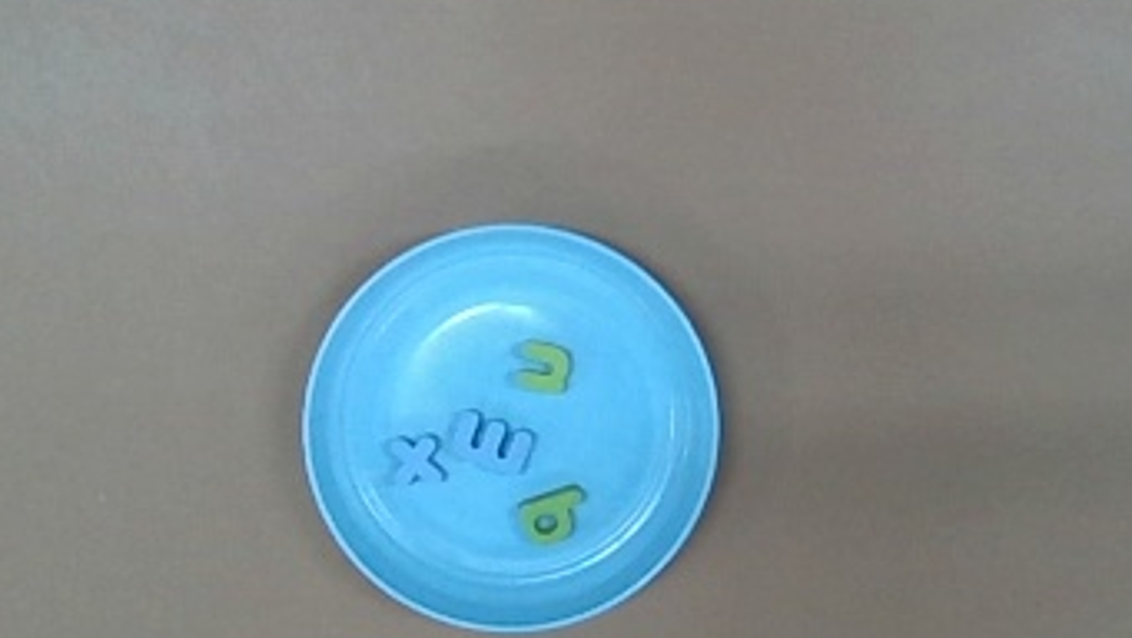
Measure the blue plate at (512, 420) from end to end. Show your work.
Real size ≈ 20.1 cm
Edges: (303, 428), (718, 428)
Size in the image = 718 - 303 = 415 px
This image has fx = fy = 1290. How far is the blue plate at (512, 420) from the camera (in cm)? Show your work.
Distance from the camera = focal length * real size / size in the image = 1290 * 20.1 / 415 = 62.5 cm
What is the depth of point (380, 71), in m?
0.627
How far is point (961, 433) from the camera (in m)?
0.659
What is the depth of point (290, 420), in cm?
63.9
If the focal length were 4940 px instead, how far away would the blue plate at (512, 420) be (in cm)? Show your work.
Distance from the camera = focal length * real size / size in the image = 4940 * 20.1 / 415 = 239.3 cm
